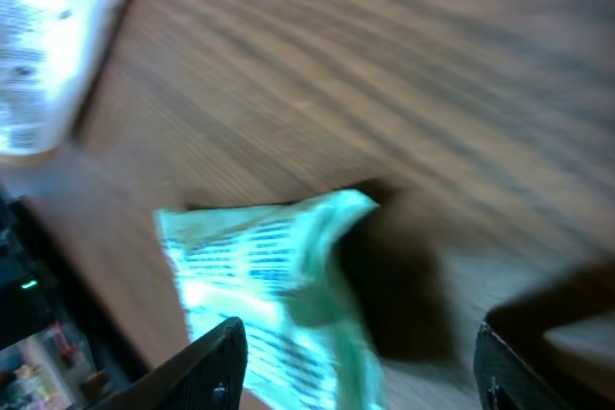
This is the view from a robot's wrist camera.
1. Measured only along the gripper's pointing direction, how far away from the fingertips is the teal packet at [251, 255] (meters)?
0.019 m
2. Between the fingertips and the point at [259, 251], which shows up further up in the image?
the point at [259, 251]
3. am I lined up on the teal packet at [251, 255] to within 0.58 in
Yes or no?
no
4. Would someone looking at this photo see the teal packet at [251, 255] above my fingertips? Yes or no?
yes
